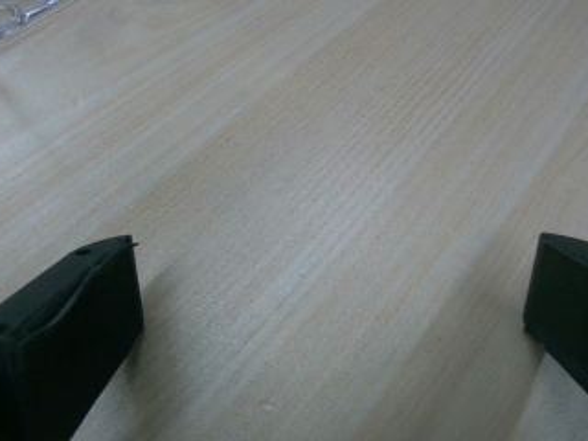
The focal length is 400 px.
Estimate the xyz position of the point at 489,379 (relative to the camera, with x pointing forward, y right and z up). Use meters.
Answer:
(0.095, 0.048, -0.039)

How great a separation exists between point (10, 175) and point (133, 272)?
0.07 m

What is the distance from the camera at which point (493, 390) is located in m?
0.09

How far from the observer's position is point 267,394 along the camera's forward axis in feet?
0.31

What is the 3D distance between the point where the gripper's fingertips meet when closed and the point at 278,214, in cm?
1.9

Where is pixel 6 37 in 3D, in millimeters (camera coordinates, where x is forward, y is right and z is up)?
(147, -105, 67)

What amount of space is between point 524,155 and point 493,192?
1.9 centimetres

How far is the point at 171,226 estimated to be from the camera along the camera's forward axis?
0.373 ft

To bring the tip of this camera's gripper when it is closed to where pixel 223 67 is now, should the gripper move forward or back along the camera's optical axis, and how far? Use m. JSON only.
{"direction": "forward", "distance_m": 0.028}

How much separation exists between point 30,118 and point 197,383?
102 mm

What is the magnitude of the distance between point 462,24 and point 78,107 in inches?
5.64

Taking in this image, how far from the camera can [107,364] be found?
7.7 centimetres

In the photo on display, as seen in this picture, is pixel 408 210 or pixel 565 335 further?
pixel 408 210

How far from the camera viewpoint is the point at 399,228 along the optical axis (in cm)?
11.3

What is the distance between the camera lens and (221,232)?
0.11 m

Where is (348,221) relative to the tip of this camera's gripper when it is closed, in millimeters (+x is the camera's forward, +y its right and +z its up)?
(1, 4, 7)

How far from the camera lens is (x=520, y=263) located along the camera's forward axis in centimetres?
10.9

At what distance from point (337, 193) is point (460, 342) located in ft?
0.17

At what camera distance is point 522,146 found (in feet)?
0.41

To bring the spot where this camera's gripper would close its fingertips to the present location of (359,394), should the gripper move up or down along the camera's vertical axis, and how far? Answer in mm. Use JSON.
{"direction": "down", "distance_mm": 34}

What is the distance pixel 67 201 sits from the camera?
0.12 meters

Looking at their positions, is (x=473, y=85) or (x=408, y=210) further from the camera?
(x=473, y=85)

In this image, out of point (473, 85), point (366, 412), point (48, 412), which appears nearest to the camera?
point (48, 412)

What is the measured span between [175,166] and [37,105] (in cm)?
5.5

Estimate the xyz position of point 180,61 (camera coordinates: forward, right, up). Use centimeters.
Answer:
(14.3, -4.0, 5.7)

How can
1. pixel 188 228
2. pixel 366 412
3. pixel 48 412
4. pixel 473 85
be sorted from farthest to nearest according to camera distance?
1. pixel 473 85
2. pixel 188 228
3. pixel 366 412
4. pixel 48 412

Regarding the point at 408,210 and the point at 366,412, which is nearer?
the point at 366,412
